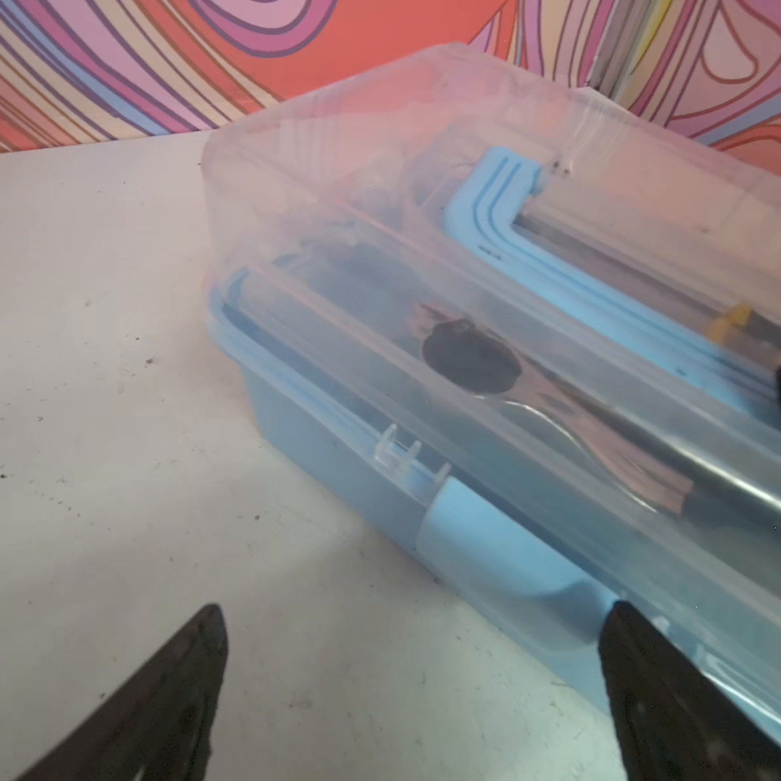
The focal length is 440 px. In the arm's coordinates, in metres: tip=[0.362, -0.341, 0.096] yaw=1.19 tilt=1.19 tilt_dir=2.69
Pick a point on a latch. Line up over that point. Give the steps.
Latch: at (493, 547)
Spot straight below the gripper: (370, 697)
Error right in the picture ≈ 0.019 m
Error up in the picture ≈ 0.016 m
Picture right, in the arm's axes = (cos(yaw), sin(yaw)) = (cos(1.19), sin(1.19)) = (0.372, 0.928)
Picture up, in the arm's axes = (-sin(yaw), cos(yaw)) = (-0.928, 0.372)
Move = error right * picture right + error up * picture up = 0.019 * (0.372, 0.928) + 0.016 * (-0.928, 0.372) = (-0.008, 0.024) m
New position = tip + move = (0.362, -0.341) + (-0.008, 0.024) = (0.354, -0.317) m
Distance to move = sqrt((-0.008)^2 + 0.024^2) = 0.025 m
Lined up before moving (within 0.02 m)? 0.025 >= 0.02, so no
